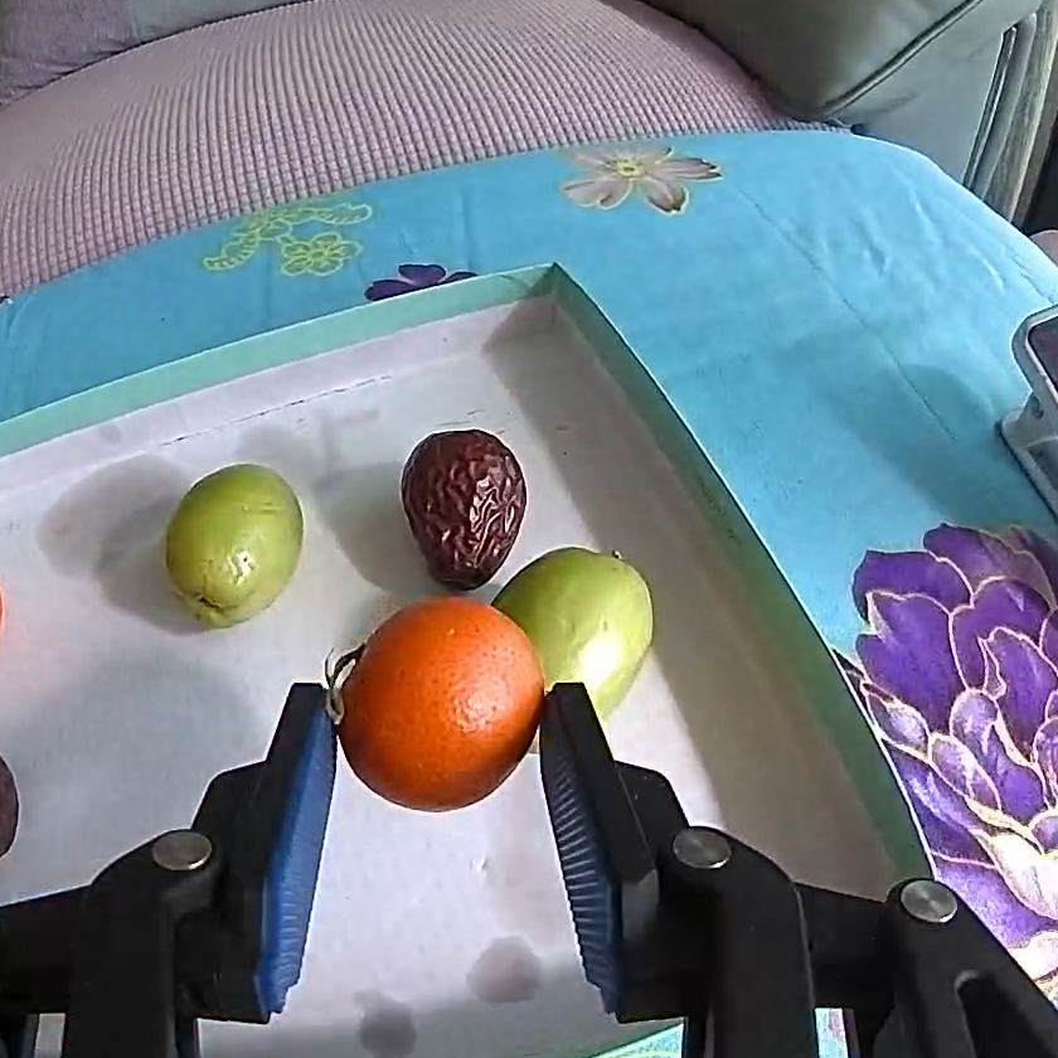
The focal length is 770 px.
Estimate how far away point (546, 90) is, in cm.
42.5
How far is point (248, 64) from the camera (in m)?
0.496
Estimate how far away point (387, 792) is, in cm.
11.3
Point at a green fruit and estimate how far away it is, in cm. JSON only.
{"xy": [233, 535], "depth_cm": 19.6}
